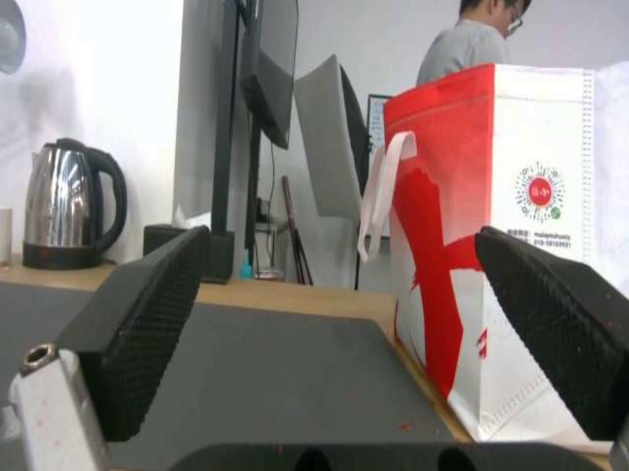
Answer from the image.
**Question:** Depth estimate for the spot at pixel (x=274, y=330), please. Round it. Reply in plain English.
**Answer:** From where the picture was taken, the spot at pixel (x=274, y=330) is about 55 cm away.

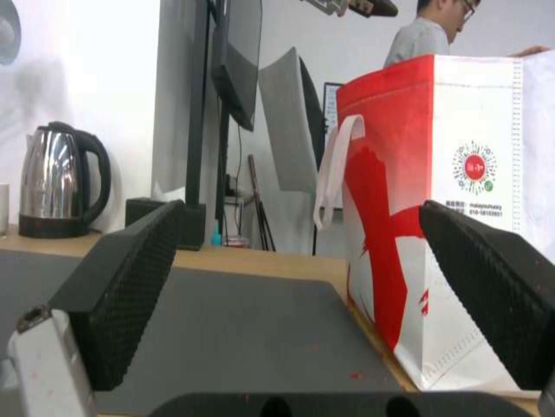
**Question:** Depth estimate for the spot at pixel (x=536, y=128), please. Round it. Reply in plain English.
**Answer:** From where the picture was taken, the spot at pixel (x=536, y=128) is about 30 cm away.

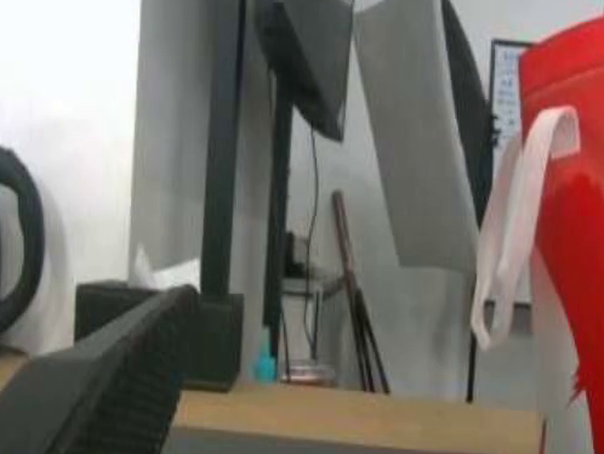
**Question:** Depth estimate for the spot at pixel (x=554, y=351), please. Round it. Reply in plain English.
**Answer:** From where the picture was taken, the spot at pixel (x=554, y=351) is about 39 cm away.

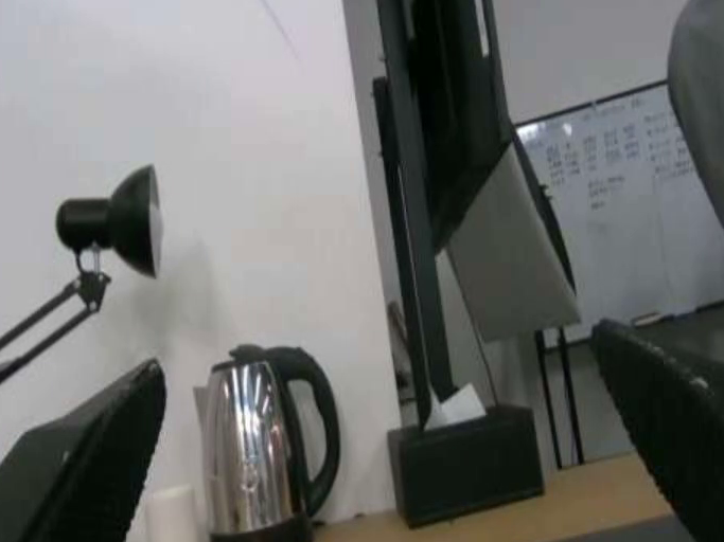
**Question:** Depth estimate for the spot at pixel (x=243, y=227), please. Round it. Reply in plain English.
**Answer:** From where the picture was taken, the spot at pixel (x=243, y=227) is about 87 cm away.

